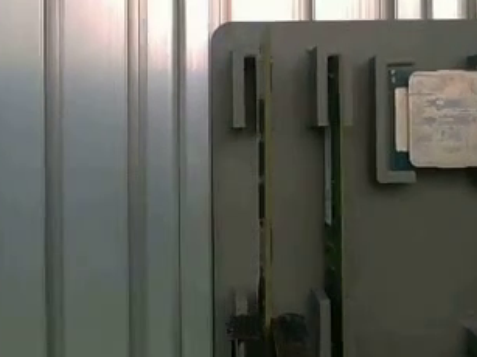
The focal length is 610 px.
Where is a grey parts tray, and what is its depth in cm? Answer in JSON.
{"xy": [448, 249], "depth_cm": 28.4}
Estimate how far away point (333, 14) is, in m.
0.293
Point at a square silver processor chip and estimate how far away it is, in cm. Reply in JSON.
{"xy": [454, 109], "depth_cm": 27.2}
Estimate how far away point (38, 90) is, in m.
0.292
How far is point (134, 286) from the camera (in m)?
0.290
